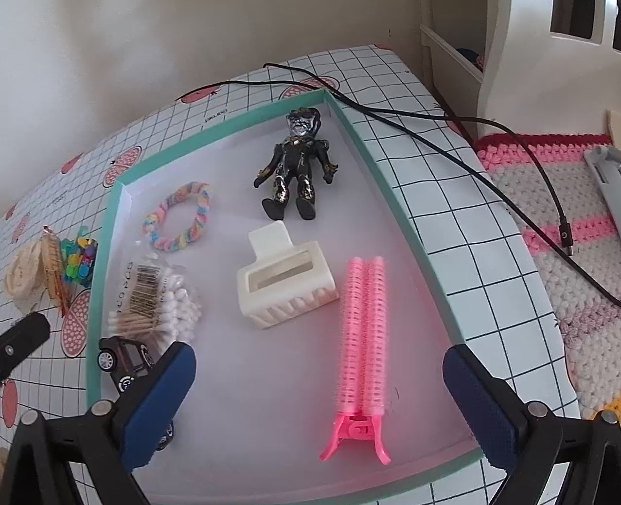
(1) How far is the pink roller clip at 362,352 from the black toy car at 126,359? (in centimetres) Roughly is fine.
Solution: 14 centimetres
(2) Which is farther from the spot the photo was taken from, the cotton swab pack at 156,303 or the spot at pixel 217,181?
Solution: the spot at pixel 217,181
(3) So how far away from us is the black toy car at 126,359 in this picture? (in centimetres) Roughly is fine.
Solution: 14 centimetres
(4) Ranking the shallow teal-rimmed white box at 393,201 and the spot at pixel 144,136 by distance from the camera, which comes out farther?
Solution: the spot at pixel 144,136
